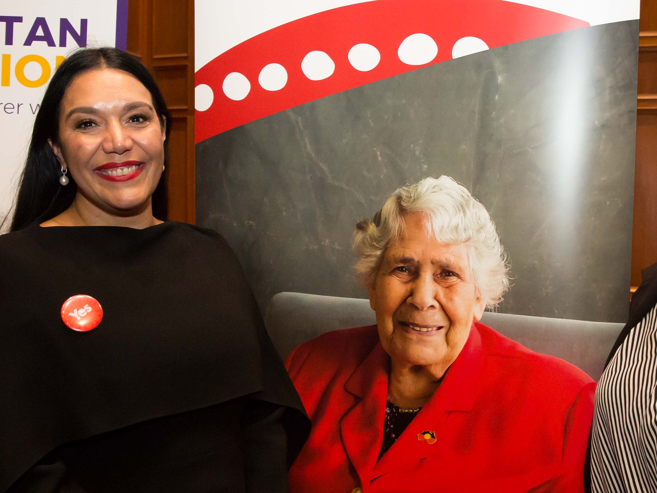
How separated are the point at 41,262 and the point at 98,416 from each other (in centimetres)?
27

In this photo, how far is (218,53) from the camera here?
186 cm

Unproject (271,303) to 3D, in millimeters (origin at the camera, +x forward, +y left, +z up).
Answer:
(1809, 133, -137)

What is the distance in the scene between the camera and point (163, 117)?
56.1 inches

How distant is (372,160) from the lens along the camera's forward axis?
172 centimetres

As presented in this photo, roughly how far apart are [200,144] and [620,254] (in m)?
1.03

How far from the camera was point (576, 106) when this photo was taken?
5.21 ft

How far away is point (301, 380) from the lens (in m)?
1.78

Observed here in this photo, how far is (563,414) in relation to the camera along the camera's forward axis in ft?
5.16

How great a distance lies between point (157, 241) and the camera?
1.39m

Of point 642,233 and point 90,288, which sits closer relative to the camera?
point 90,288

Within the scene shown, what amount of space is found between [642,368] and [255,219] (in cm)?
94

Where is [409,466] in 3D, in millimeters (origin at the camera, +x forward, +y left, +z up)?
(1633, -180, -488)

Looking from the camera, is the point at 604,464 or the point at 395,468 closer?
the point at 604,464

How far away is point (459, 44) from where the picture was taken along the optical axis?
1.66 metres

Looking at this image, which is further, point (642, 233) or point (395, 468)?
point (642, 233)

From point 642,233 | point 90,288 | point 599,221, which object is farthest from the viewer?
point 642,233

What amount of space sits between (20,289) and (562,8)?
120cm

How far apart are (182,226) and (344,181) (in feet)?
1.43

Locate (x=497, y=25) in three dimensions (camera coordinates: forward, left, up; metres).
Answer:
(1.63, -0.37, 0.48)

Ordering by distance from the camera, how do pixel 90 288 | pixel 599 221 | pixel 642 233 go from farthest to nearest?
pixel 642 233 > pixel 599 221 > pixel 90 288

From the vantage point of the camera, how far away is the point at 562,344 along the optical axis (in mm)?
1595

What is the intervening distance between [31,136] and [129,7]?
5068 millimetres
